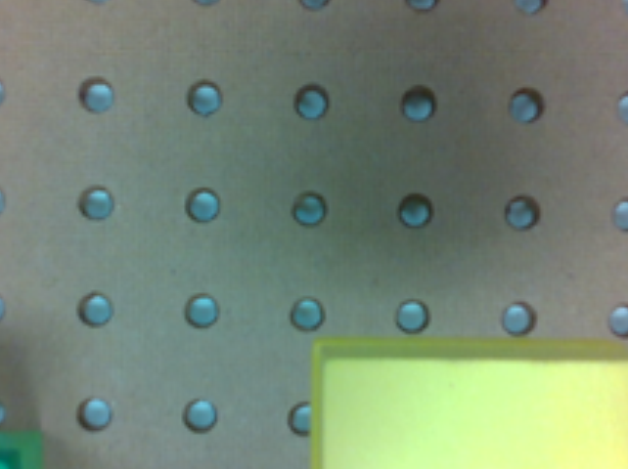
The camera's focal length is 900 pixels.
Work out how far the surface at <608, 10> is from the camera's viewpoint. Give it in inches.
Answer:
The surface at <608, 10> appears at a camera distance of 8.5 in.
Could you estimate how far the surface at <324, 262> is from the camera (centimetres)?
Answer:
Along the camera's viewing axis, the surface at <324, 262> is 21.2 cm out.
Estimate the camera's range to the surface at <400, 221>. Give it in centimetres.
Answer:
The camera is separated from the surface at <400, 221> by 21.3 cm.
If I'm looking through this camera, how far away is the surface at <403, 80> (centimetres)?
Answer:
Relative to the camera, the surface at <403, 80> sits at a depth of 21.3 cm.
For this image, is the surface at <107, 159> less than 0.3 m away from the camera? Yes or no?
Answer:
yes
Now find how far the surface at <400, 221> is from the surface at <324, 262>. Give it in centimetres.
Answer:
Measured in 3D, the distance from the surface at <324, 262> to the surface at <400, 221> is 2.0 cm.
